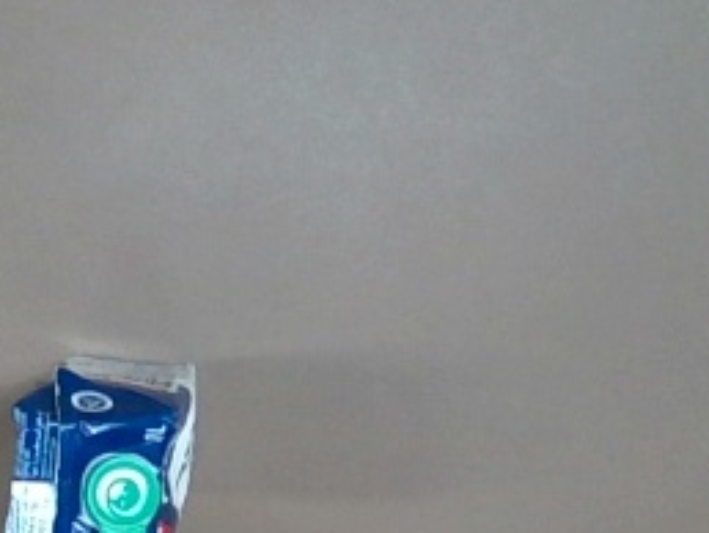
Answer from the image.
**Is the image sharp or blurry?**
Blurry

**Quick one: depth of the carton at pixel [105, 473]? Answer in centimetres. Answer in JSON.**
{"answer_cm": 41.8}

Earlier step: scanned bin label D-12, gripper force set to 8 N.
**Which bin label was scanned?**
D-12

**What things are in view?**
A blue and white carton, plain surface

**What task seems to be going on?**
Possibly picking up a carton

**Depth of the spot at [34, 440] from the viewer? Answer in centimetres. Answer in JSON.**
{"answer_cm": 41.2}

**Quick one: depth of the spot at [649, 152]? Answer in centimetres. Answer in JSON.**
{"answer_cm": 65.5}

